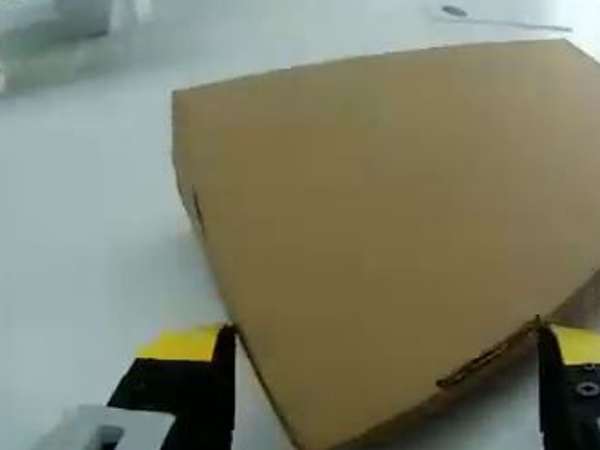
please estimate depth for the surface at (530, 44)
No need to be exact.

It's roughly 21 centimeters from the lens.

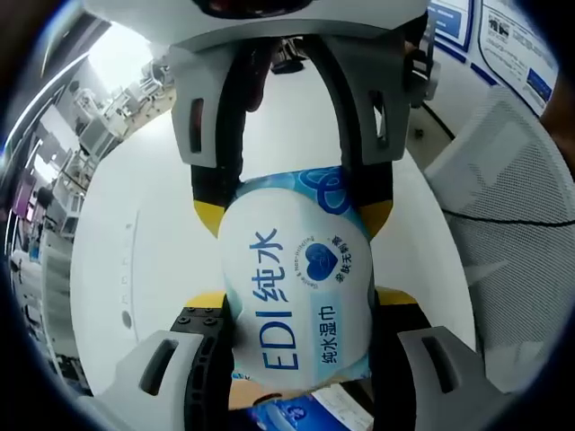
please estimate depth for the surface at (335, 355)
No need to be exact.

It's roughly 7 centimeters from the lens.

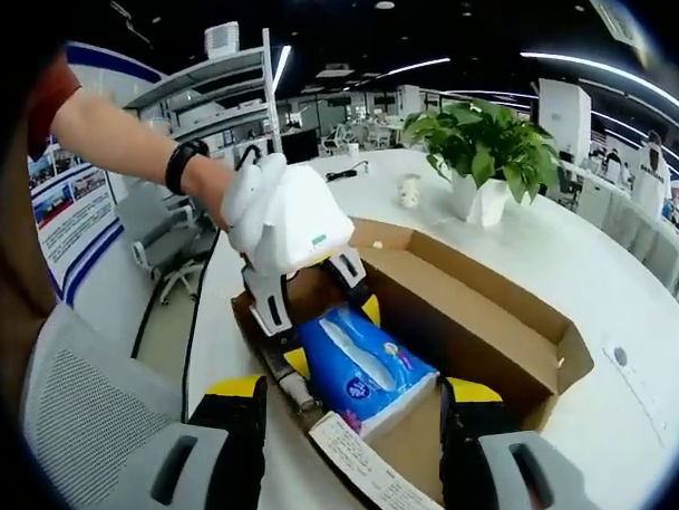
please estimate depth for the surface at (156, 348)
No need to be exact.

It's roughly 121 centimeters from the lens.

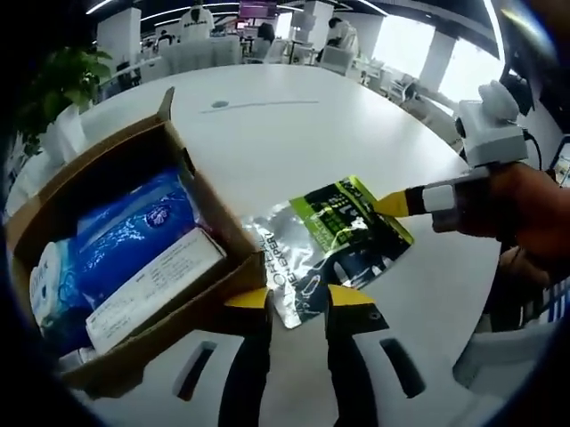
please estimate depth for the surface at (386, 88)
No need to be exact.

It's roughly 313 centimeters from the lens.

